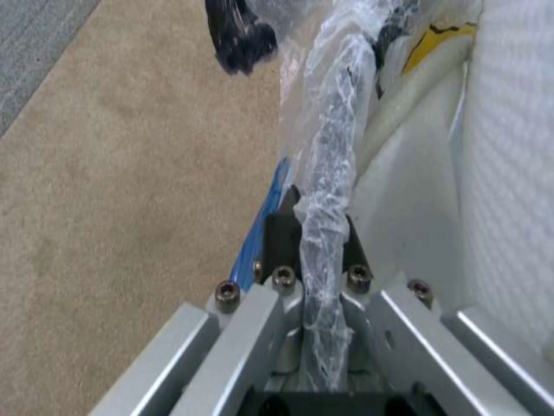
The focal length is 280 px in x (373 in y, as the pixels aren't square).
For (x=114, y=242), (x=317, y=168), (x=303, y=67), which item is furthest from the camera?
(x=114, y=242)

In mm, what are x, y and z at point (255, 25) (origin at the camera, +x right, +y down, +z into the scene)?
(-12, -81, 164)

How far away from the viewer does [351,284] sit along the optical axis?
9.4 cm

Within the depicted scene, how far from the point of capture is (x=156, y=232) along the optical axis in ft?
1.420

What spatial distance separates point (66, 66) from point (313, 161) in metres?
0.661

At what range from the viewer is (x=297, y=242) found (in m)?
0.105

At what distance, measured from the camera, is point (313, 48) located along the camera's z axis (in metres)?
0.121

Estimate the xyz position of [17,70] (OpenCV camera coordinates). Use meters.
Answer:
(-0.517, -0.209, 0.555)

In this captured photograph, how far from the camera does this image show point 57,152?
46.9 centimetres

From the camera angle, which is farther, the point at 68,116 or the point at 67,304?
the point at 68,116

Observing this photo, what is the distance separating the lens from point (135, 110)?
537mm

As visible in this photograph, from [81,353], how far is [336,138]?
16.00 inches

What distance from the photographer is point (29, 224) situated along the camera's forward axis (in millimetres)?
411

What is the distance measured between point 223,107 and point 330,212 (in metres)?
0.522

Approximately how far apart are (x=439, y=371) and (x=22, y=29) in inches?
33.73

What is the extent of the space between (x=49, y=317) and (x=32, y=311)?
0.92 inches

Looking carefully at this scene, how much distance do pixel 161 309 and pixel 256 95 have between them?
37.6cm

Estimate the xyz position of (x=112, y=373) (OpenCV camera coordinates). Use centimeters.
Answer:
(-20.8, 15.6, 35.3)

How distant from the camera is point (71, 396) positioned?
338 mm

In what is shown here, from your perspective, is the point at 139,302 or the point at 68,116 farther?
the point at 68,116

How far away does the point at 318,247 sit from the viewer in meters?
0.095

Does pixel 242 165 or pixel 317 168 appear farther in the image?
pixel 242 165

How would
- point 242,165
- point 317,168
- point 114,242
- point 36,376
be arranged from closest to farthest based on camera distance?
point 317,168 < point 36,376 < point 114,242 < point 242,165
